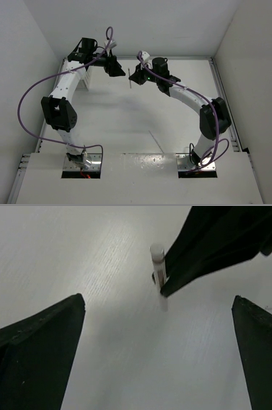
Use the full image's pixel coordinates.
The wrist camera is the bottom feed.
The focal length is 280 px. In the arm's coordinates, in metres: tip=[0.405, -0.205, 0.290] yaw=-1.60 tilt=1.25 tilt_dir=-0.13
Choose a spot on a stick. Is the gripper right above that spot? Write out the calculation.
Stick: pixel (159, 266)
Where the gripper would land: (107, 346)
Gap right in the image ≈ 0.011 m
Gap up in the image ≈ 0.035 m
Image right, in the arm's axes = (cos(yaw), sin(yaw)) = (cos(-1.60), sin(-1.60)) = (-0.029, -1.000)
Image up, in the arm's axes = (-sin(yaw), cos(yaw)) = (1.000, -0.029)
Move = gap right * image right + gap up * image up = 0.011 * (-0.029, -1.000) + 0.035 * (1.000, -0.029) = (0.035, -0.012) m
New position = tip + move = (0.405, -0.205) + (0.035, -0.012) = (0.440, -0.217) m
Distance to move = sqrt(0.035^2 + (-0.012)^2) = 0.037 m
Lined up (within 0.02 m)? 0.037 >= 0.02, so no
